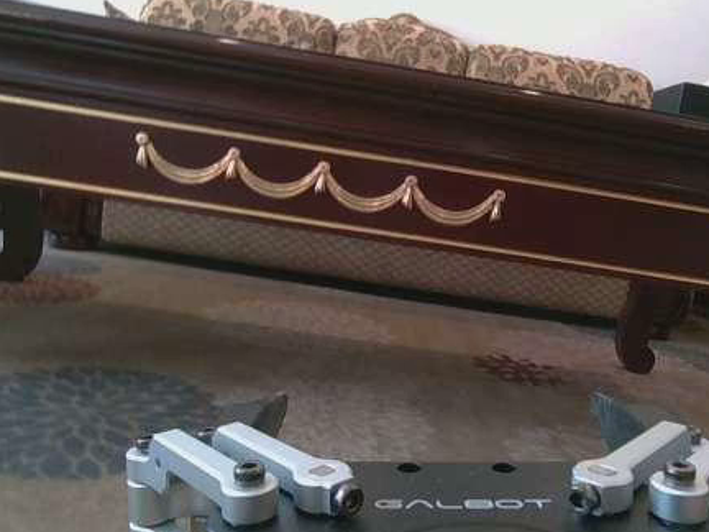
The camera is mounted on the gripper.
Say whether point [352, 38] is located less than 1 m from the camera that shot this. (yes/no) no
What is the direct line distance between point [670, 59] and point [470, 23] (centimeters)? It comes to 90.1 cm.
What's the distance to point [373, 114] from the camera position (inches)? 30.2 in.
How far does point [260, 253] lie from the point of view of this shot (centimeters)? Close to 199.2 cm.
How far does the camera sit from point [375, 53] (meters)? About 2.477 m.
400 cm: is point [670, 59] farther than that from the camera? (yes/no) no
